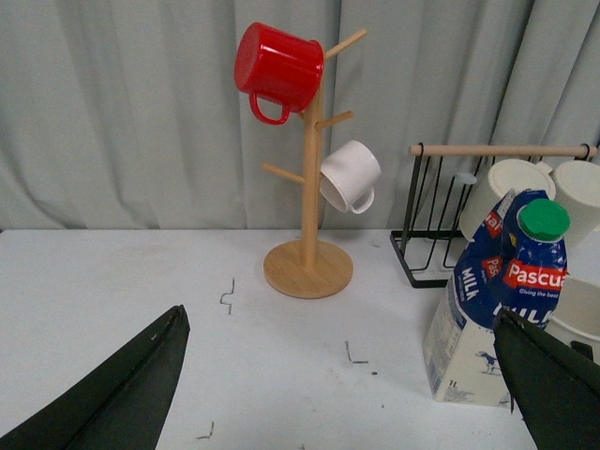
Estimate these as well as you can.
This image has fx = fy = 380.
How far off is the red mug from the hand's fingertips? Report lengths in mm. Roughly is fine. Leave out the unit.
308

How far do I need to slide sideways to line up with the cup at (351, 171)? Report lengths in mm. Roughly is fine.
right: 54

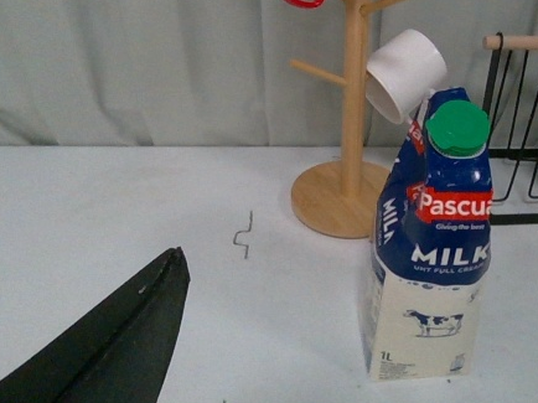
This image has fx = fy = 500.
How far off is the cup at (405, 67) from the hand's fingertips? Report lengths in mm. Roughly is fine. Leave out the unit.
376

